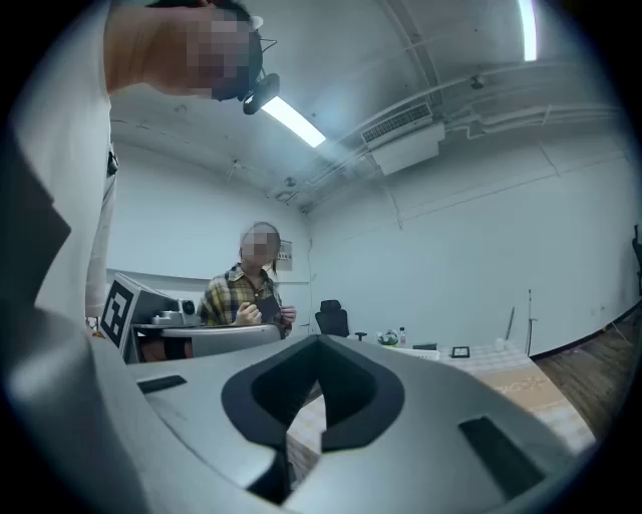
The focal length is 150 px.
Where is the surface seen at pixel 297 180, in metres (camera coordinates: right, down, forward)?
(-0.375, -1.182, 2.219)

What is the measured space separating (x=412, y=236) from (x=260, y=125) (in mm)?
2297

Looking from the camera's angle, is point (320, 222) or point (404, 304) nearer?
point (404, 304)

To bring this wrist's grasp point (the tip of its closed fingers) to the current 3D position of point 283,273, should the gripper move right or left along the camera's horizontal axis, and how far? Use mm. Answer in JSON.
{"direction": "left", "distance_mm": 594}

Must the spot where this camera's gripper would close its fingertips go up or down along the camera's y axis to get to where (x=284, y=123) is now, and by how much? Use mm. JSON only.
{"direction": "up", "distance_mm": 1260}

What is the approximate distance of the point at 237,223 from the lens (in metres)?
1.906

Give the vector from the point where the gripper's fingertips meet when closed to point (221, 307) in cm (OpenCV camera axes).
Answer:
(-46.6, 19.6, 50.9)

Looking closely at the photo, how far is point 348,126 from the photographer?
1590 millimetres

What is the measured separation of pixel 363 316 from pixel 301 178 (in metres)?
2.291

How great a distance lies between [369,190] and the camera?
2214mm

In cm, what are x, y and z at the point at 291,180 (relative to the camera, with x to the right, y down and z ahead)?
(-40.8, -102.7, 192.0)

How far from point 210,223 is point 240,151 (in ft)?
3.340

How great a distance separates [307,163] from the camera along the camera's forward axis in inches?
74.35

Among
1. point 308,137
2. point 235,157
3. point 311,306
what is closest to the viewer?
point 308,137

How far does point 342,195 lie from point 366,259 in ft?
4.007

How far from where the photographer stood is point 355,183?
2.313 meters

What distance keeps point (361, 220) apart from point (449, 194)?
1281 millimetres

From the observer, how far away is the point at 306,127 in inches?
46.22

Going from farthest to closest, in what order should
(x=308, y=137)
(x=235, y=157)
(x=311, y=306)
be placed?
(x=311, y=306) > (x=235, y=157) > (x=308, y=137)

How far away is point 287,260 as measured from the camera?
2455 millimetres

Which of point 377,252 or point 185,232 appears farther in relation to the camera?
point 377,252

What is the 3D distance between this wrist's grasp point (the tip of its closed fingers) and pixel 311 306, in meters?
2.684

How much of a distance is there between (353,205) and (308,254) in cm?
120.8

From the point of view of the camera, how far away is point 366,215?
2213 mm

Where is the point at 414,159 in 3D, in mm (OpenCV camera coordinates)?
(1216, -1248, 1578)

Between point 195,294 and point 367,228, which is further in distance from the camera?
point 367,228

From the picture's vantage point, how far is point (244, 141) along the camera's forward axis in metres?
1.486
